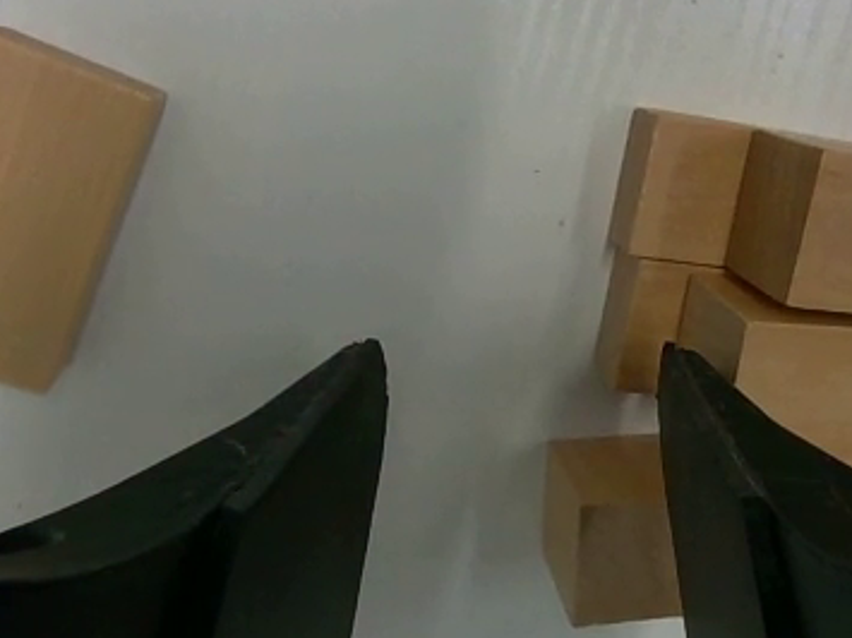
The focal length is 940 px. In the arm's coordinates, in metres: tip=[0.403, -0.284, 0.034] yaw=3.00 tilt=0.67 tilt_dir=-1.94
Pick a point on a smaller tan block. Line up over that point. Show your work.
Smaller tan block: pixel (682, 169)
Where the gripper would land: (501, 330)
Offset right in the image ≈ 0.030 m
Offset up in the image ≈ 0.030 m
Image right, in the arm's axes = (cos(yaw), sin(yaw)) = (cos(3.00), sin(3.00)) = (-0.990, 0.141)
Image up, in the arm's axes = (-sin(yaw), cos(yaw)) = (-0.141, -0.990)
Move = offset right × image right + offset up × image up = 0.030 × (-0.990, 0.141) + 0.030 × (-0.141, -0.990) = (-0.034, -0.025) m
New position = tip + move = (0.403, -0.284) + (-0.034, -0.025) = (0.369, -0.309) m
Length of the move = √((-0.034)² + (-0.025)²) = 0.042 m
Lined up already (within 0.02 m)? 0.042 ≥ 0.02, so no
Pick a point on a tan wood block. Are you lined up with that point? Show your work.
Tan wood block: pixel (644, 296)
Where the gripper would land: (501, 330)
Offset right in the image ≈ 0.024 m
Offset up in the image ≈ 0.007 m
Image right, in the arm's axes = (cos(yaw), sin(yaw)) = (cos(3.00), sin(3.00)) = (-0.990, 0.141)
Image up, in the arm's axes = (-sin(yaw), cos(yaw)) = (-0.141, -0.990)
Move = offset right × image right + offset up × image up = 0.024 × (-0.990, 0.141) + 0.007 × (-0.141, -0.990) = (-0.025, -0.004) m
New position = tip + move = (0.403, -0.284) + (-0.025, -0.004) = (0.378, -0.288) m
Length of the move = √((-0.025)² + (-0.004)²) = 0.025 m
Lined up (within 0.02 m)? 0.025 ≥ 0.02, so no
